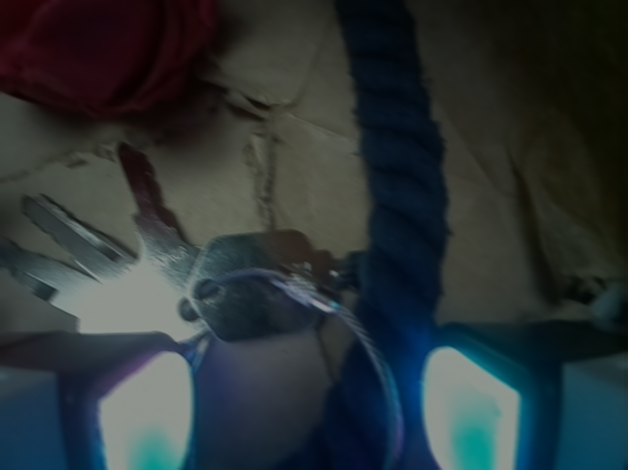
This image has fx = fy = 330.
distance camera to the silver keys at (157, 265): 7.3 centimetres
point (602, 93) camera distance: 6.9 centimetres
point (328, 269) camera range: 7.9 centimetres
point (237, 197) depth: 7.8 centimetres
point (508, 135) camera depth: 9.0 centimetres
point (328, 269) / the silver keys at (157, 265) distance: 4.0 centimetres
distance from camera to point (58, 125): 7.5 centimetres
